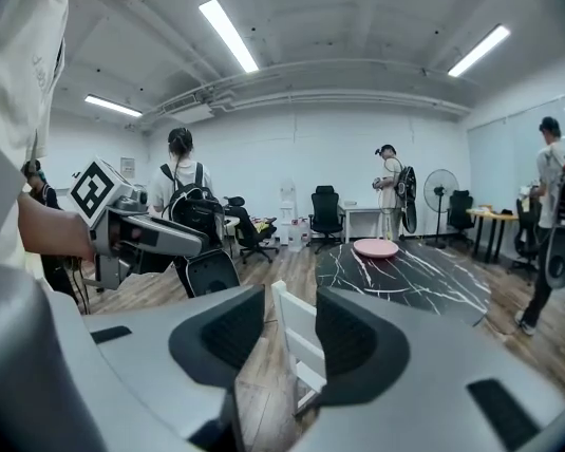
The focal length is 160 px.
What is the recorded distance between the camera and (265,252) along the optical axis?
2478 mm

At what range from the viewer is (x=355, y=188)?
2.806 meters

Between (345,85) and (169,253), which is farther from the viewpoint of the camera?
(345,85)

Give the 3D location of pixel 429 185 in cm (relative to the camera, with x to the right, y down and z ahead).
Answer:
(272.4, -70.2, 225.3)

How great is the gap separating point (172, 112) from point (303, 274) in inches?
157.98

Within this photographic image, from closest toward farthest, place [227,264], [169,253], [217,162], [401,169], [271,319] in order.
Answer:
[169,253]
[227,264]
[271,319]
[401,169]
[217,162]

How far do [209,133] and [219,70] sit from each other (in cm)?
143.0

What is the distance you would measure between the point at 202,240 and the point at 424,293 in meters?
0.680

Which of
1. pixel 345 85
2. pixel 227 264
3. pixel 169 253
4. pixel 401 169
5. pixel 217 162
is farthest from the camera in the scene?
pixel 217 162

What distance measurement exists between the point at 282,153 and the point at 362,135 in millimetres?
1623

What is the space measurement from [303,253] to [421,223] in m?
2.519

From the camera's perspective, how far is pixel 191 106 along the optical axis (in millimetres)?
2476

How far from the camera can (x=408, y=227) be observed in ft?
5.728

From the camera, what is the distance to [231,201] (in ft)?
6.807

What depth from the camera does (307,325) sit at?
304 millimetres

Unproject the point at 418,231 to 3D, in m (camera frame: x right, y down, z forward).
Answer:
(2.782, 0.173, 2.674)

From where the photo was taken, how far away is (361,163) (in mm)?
2688

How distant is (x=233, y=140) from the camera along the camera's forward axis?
10.287 ft

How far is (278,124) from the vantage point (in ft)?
9.444

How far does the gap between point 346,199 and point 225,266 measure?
8.411ft

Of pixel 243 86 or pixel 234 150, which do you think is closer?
pixel 243 86

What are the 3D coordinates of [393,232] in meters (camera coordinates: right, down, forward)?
(1.521, 0.118, 1.934)

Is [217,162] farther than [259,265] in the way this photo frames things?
Yes
